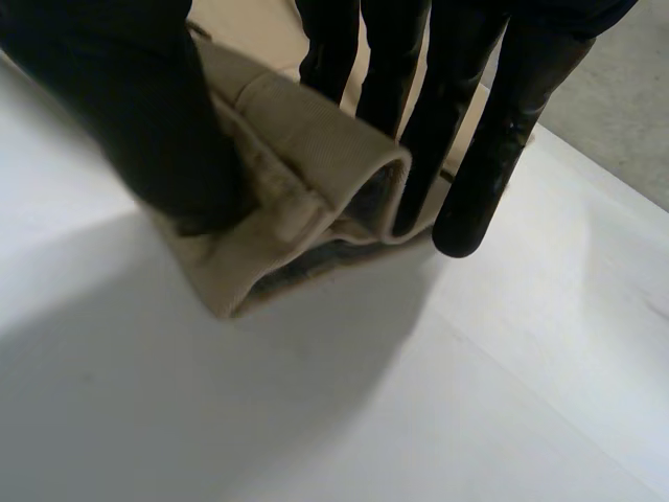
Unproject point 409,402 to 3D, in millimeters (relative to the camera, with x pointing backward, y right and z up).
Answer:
(-122, 23, -46)

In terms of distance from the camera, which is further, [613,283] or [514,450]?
[613,283]

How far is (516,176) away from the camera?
1.076 feet

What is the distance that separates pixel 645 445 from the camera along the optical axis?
156 millimetres

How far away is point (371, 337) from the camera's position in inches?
5.24

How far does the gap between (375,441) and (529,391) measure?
71 mm

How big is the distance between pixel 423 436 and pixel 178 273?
8.4 centimetres

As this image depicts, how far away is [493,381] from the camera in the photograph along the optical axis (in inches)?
5.66

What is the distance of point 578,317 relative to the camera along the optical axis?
205mm

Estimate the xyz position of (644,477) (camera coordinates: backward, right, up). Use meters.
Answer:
(-0.144, 0.110, -0.081)

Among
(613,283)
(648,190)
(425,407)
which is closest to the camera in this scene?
(425,407)

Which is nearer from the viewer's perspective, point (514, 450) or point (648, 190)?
point (514, 450)

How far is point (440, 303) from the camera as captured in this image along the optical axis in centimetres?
16.1

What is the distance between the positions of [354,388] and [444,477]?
34 mm

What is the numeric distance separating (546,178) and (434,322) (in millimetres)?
279

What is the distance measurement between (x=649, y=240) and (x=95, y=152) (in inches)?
17.65

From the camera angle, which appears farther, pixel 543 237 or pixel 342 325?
pixel 543 237

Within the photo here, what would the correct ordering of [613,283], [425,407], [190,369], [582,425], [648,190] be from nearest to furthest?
[190,369] < [425,407] < [582,425] < [613,283] < [648,190]

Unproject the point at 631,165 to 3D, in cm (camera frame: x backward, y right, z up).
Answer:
(-55.4, 40.9, 11.1)

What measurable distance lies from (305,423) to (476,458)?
53 millimetres

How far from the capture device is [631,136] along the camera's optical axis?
1.778 ft

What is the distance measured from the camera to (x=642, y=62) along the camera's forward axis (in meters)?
0.509

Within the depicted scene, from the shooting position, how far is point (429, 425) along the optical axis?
0.119 meters
